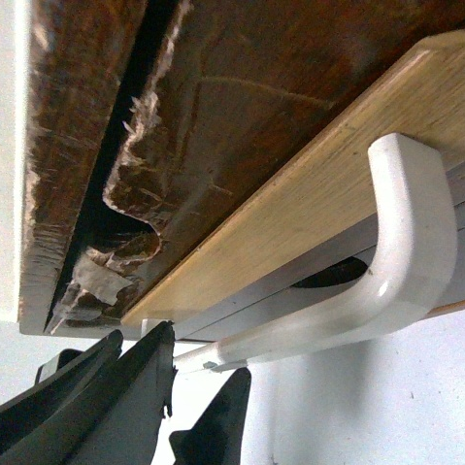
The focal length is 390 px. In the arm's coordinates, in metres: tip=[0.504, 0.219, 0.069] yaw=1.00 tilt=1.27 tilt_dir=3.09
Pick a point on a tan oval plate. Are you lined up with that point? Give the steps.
Tan oval plate: at (362, 164)
Where the gripper would land if it went straight down: (314, 324)
Gap right in the image ≈ 0.040 m
Gap up in the image ≈ 0.020 m
Image right, in the arm's axes = (cos(yaw), sin(yaw)) = (cos(1.00), sin(1.00)) = (0.540, 0.841)
Image up, in the arm's axes = (-sin(yaw), cos(yaw)) = (-0.841, 0.540)
Move = gap right * image right + gap up * image up = 0.040 * (0.540, 0.841) + 0.020 * (-0.841, 0.540) = (0.005, 0.044) m
Goal = tip + move = (0.504, 0.219) + (0.005, 0.044) = (0.509, 0.263) m
Distance to move = sqrt(0.005^2 + 0.044^2) = 0.044 m
Lined up (within 0.02 m)? 0.044 >= 0.02, so no
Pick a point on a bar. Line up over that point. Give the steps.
Bar: at (410, 244)
Where the gripper would land if it went straight down: (314, 324)
Gap right in the image ≈ 0.046 m
Gap up in the image ≈ 0.001 m
Image right, in the arm's axes = (cos(yaw), sin(yaw)) = (cos(1.00), sin(1.00)) = (0.540, 0.841)
Image up, in the arm's axes = (-sin(yaw), cos(yaw)) = (-0.841, 0.540)
Move = gap right * image right + gap up * image up = 0.046 * (0.540, 0.841) + 0.001 * (-0.841, 0.540) = (0.024, 0.039) m
Goal = tip + move = (0.504, 0.219) + (0.024, 0.039) = (0.528, 0.258) m
Distance to move = sqrt(0.024^2 + 0.039^2) = 0.046 m
Already lined up (within 0.02 m)? 0.046 >= 0.02, so no
